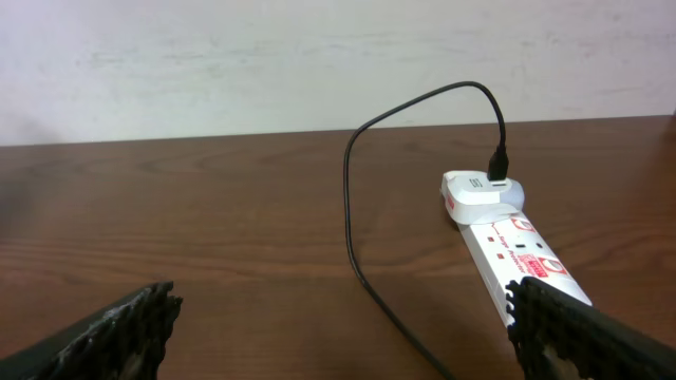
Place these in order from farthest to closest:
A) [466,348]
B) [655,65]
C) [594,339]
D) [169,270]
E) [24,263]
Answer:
[655,65] → [24,263] → [169,270] → [466,348] → [594,339]

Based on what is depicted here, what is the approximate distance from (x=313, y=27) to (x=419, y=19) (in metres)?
0.166

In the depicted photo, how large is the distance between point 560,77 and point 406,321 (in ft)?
1.734

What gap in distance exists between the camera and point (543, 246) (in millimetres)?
309

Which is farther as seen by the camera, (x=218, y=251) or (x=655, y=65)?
(x=655, y=65)

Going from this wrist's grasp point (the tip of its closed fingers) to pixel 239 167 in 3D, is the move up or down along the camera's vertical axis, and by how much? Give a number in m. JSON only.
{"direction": "up", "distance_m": 0.067}

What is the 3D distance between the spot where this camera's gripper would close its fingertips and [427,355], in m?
0.193

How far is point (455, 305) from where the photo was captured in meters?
0.287

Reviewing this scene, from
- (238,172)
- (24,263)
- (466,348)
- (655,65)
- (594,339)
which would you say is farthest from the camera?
(655,65)

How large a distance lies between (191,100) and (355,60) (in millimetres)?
289

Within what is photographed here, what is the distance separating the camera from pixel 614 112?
605 millimetres

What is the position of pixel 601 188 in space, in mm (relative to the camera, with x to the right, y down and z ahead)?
(331, 0, 422)

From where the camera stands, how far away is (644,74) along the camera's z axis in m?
0.571

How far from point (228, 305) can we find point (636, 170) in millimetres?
527

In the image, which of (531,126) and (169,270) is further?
(531,126)

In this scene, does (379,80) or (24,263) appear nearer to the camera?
(24,263)

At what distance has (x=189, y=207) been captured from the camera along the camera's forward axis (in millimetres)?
441

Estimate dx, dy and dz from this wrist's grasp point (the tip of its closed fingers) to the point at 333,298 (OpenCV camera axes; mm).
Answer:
(-1, 63, 208)

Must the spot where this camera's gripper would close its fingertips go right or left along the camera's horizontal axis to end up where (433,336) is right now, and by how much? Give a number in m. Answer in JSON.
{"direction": "right", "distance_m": 0.077}

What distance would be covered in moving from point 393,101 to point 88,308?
1.658ft

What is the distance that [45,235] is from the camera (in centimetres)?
40.8

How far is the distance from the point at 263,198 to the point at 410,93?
31.7 centimetres

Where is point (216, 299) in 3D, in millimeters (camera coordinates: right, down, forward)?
(-108, 101, 311)

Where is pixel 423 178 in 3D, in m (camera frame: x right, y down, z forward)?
(0.119, -0.012, 0.462)

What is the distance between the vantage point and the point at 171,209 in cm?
43.9

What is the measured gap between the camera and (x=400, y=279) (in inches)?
12.44

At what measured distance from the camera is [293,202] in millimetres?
435
